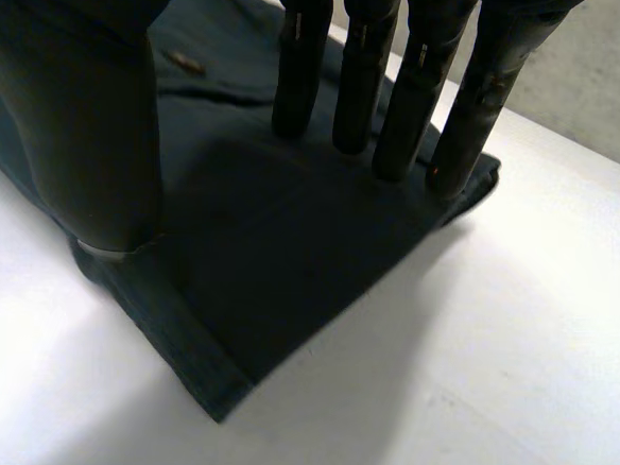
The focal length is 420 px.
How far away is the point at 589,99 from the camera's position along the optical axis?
0.539 meters

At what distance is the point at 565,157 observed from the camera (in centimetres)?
46.9

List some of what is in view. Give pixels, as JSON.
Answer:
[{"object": "cloth", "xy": [282, 251]}]

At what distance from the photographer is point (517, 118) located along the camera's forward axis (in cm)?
56.3

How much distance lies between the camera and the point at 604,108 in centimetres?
53.5

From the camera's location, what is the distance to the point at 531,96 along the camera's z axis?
573 mm

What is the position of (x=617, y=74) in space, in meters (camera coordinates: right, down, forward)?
(0.378, -0.194, 0.516)

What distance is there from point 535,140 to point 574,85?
4.95 inches

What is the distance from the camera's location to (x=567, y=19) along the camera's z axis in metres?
0.523

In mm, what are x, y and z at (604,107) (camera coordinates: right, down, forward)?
(375, -159, 535)

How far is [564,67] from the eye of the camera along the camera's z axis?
54.2 cm

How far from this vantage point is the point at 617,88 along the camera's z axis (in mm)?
521
